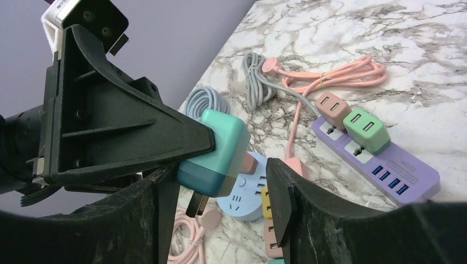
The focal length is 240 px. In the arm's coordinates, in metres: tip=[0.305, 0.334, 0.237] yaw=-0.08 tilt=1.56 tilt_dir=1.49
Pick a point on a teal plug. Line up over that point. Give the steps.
Teal plug: at (208, 171)
Going straight down, the gripper lands at: (224, 162)
Gap right in the image ~ 0.004 m
Gap up in the image ~ -0.018 m
Image right, in the arm's axes = (cos(yaw), sin(yaw)) = (cos(-0.08), sin(-0.08)) = (0.997, -0.080)
Image up, in the arm's axes = (-sin(yaw), cos(yaw)) = (0.080, 0.997)
Move = gap right * image right + gap up * image up = 0.004 * (0.997, -0.080) + (-0.018) * (0.080, 0.997) = (0.003, -0.018) m
Goal = tip + move = (0.305, 0.334) + (0.003, -0.018) = (0.308, 0.316) m
Length of the move = sqrt(0.003**2 + (-0.018)**2) = 0.018 m
Lined up already (within 0.02 m)? 0.018 < 0.02, so yes
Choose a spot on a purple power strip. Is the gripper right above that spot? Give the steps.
Purple power strip: at (399, 174)
Going straight down, the gripper lands at: (224, 162)
Gap right in the image ~ 0.096 m
Gap up in the image ~ 0.045 m (measured parallel to the ground, though from here the point appears below the landing spot)
Image right, in the arm's axes = (cos(yaw), sin(yaw)) = (cos(-0.08), sin(-0.08)) = (0.997, -0.080)
Image up, in the arm's axes = (-sin(yaw), cos(yaw)) = (0.080, 0.997)
Move = gap right * image right + gap up * image up = 0.096 * (0.997, -0.080) + 0.045 * (0.080, 0.997) = (0.099, 0.037) m
Goal = tip + move = (0.305, 0.334) + (0.099, 0.037) = (0.404, 0.371) m
Length of the move = sqrt(0.099**2 + 0.037**2) = 0.106 m
Lined up (within 0.02 m)? 0.106 >= 0.02, so no
